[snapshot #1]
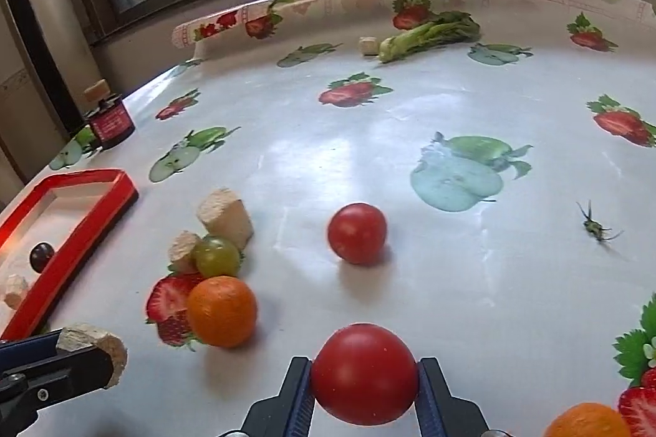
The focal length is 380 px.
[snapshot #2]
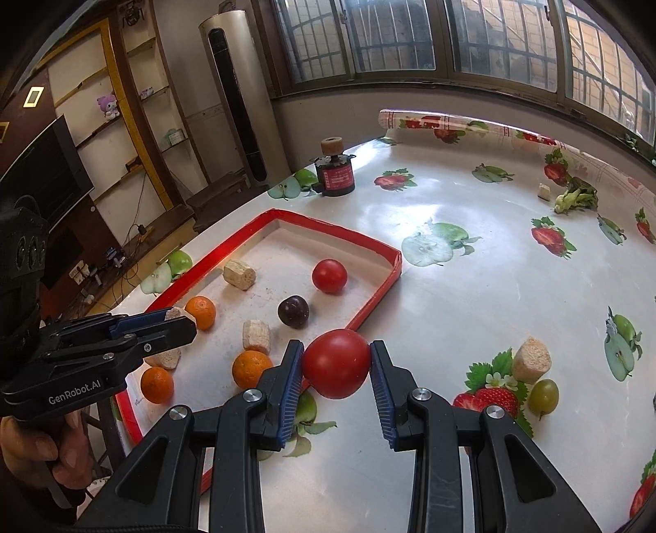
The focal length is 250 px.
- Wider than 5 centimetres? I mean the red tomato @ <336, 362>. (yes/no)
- No
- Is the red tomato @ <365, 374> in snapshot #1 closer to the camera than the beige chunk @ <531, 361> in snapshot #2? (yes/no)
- Yes
